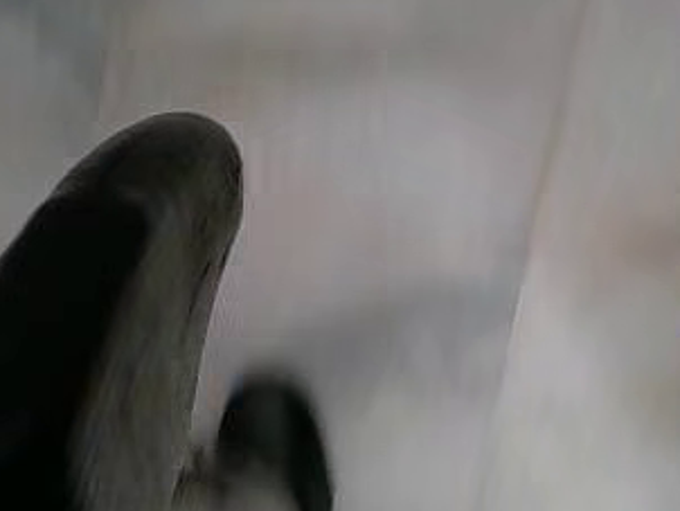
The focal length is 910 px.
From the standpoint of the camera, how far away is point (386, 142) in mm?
600

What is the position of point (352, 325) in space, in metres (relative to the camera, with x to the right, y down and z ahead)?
(0.009, 0.045, 0.615)

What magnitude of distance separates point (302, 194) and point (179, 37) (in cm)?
13.4

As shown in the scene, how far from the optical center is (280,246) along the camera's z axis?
0.613 meters

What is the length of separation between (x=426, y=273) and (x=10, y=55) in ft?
1.041

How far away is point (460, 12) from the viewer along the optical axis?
58.7cm

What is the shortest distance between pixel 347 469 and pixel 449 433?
0.235 ft

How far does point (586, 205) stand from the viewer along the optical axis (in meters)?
0.596

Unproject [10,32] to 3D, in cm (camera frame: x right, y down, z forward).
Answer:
(-22.3, -15.2, 61.2)

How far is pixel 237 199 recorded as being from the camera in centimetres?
10.4

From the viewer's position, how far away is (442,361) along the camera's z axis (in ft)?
2.013

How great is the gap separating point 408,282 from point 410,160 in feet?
0.265

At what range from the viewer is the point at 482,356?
611 millimetres

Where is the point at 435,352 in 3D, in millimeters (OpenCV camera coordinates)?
(64, 63, 613)

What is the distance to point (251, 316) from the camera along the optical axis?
0.620 m

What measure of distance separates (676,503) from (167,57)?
0.450 m

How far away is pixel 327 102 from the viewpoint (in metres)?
0.599

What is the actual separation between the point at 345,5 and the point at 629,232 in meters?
0.242
